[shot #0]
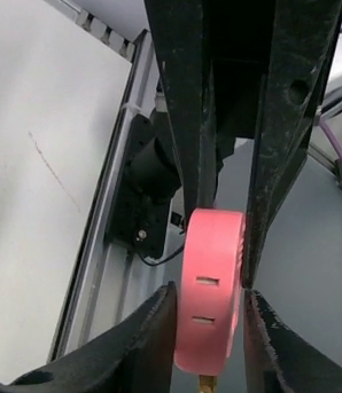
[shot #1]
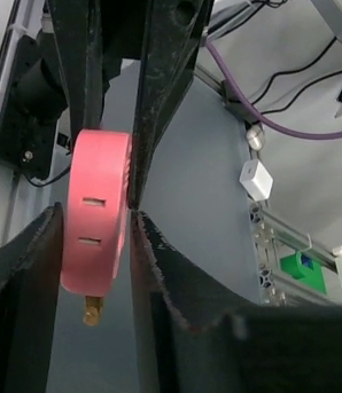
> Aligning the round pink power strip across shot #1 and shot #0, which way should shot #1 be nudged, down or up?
down
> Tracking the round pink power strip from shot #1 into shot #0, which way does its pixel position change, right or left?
right
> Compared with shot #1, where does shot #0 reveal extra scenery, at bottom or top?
top
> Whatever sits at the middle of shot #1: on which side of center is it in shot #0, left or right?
right
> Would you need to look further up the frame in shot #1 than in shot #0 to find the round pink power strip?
yes
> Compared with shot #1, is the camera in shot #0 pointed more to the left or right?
left
